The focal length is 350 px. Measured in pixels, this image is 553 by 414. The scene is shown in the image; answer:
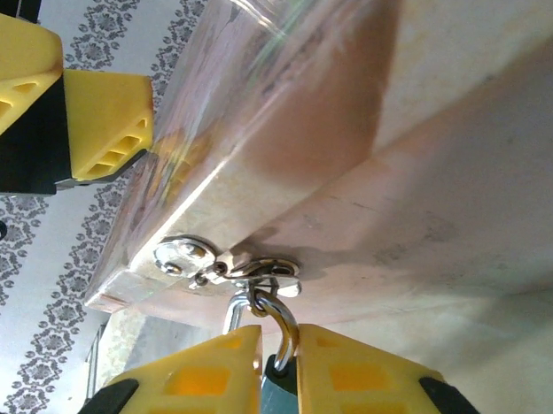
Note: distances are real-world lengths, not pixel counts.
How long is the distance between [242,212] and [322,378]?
1.35 inches

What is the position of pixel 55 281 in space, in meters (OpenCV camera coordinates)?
(-0.416, 0.141, 0.649)

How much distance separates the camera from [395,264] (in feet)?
0.27

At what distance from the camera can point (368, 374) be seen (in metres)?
0.07

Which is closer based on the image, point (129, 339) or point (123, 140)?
point (123, 140)

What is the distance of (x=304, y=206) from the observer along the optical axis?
0.06 metres

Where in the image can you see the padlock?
(275, 397)

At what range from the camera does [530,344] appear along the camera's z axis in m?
0.08

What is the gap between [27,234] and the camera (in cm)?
62.3

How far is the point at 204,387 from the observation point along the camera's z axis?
0.07 m

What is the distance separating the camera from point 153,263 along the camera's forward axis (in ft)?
0.29

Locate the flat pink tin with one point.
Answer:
(285,101)

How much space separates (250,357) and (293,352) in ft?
0.07

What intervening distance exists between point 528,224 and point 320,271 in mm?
46

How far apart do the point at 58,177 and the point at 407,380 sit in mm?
189

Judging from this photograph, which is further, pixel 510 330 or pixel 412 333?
pixel 412 333

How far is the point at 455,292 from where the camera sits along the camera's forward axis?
0.304 ft

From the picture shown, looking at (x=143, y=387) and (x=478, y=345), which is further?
(x=478, y=345)

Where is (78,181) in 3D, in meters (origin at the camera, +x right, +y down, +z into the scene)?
(-0.105, -0.013, 0.183)

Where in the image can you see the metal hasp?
[259, 270]
